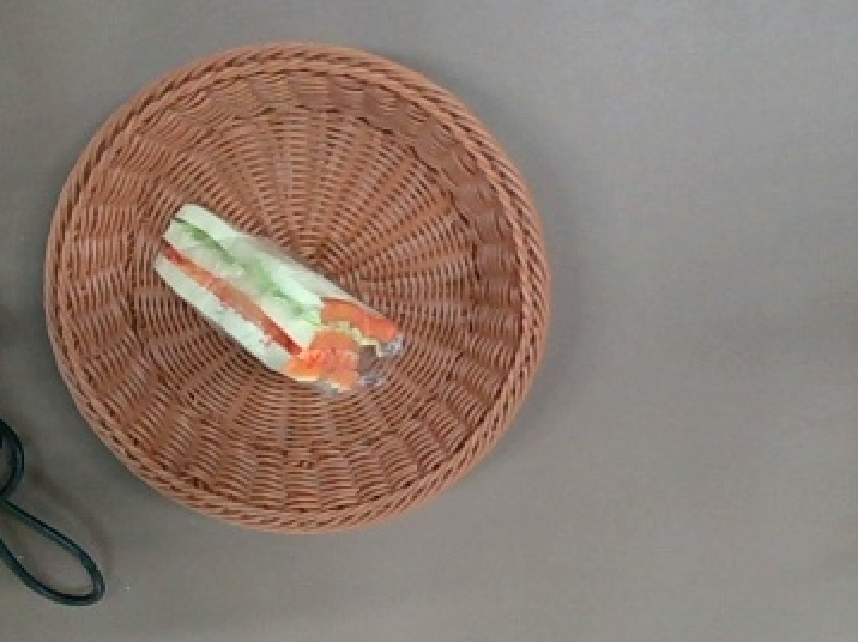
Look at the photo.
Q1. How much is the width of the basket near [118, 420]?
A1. Approx. 29.7 cm.

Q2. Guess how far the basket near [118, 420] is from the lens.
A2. Approx. 56.8 cm.

